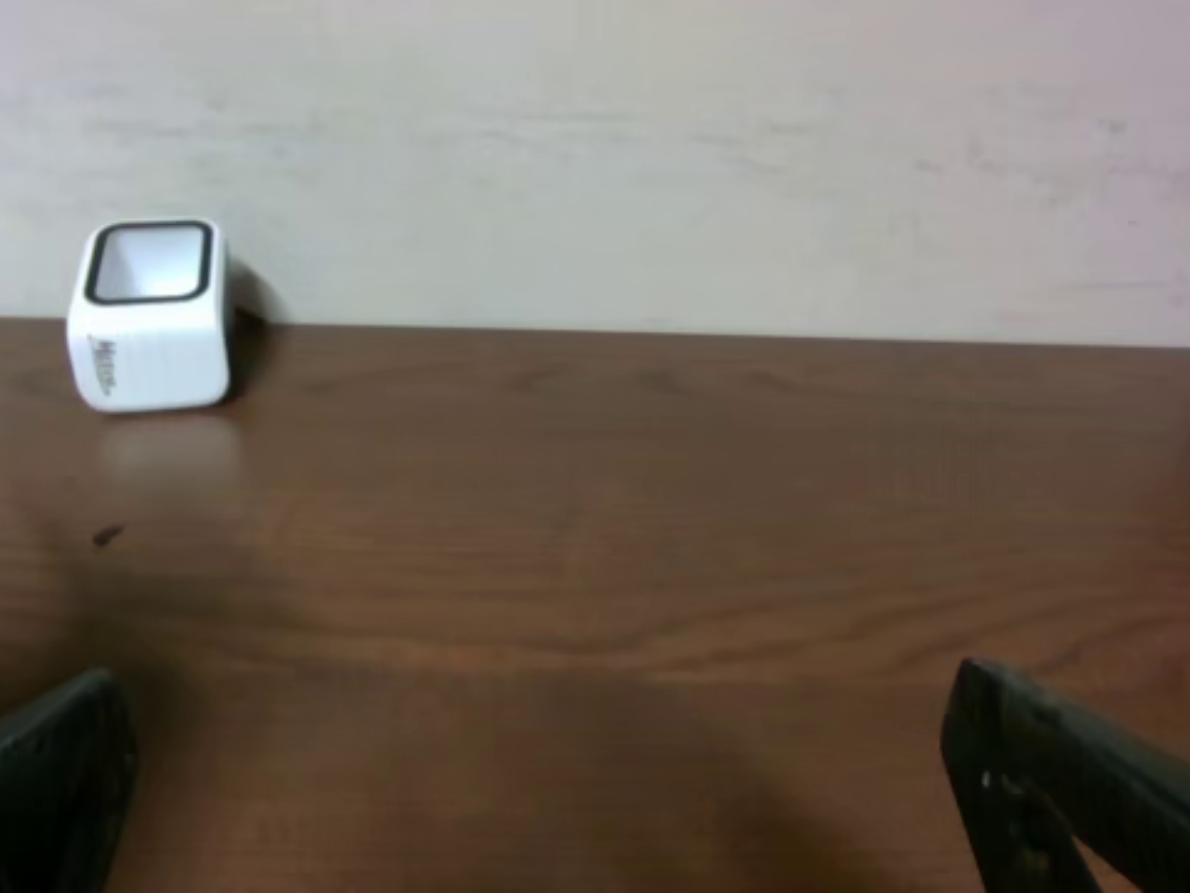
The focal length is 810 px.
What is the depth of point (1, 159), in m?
0.557
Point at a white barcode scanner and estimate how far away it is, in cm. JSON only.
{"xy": [149, 301], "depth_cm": 47.6}
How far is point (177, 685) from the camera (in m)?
0.309
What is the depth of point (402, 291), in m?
0.602
